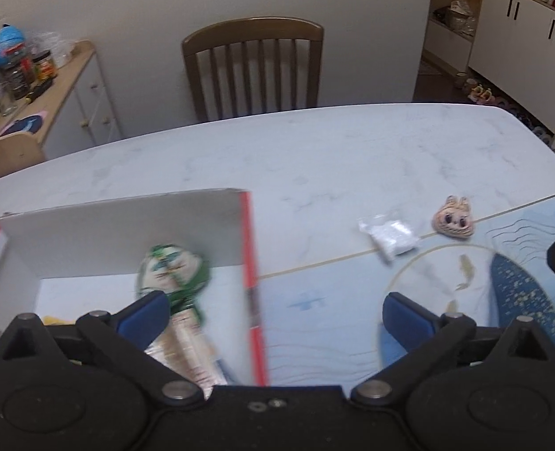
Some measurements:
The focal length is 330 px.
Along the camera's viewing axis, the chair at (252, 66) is 1.017 metres out.
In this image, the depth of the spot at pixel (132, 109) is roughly 1.075 metres.
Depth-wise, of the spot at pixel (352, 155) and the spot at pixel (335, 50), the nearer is the spot at pixel (352, 155).
